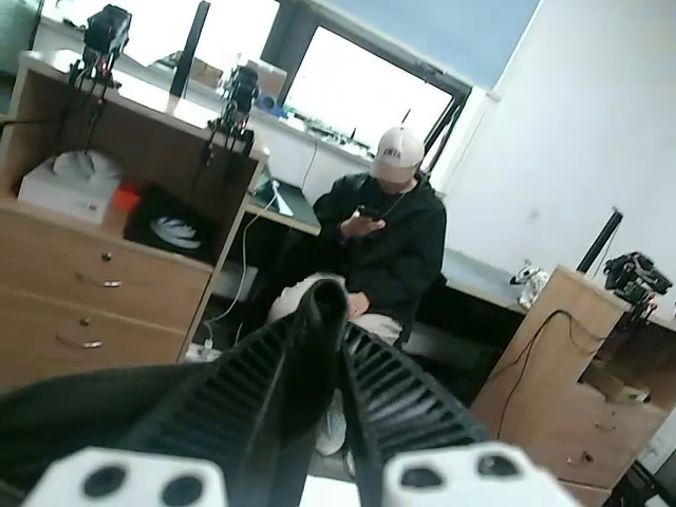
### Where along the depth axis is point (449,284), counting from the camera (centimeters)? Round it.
193 cm from the camera.

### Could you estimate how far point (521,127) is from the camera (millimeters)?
The camera is 2515 mm from point (521,127).

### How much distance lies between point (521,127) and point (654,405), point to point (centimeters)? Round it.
Looks like 145 cm.

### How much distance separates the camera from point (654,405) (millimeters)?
Somewhere near 1850 mm.

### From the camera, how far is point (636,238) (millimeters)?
Depth: 2825 mm.

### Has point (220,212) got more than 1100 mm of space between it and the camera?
yes

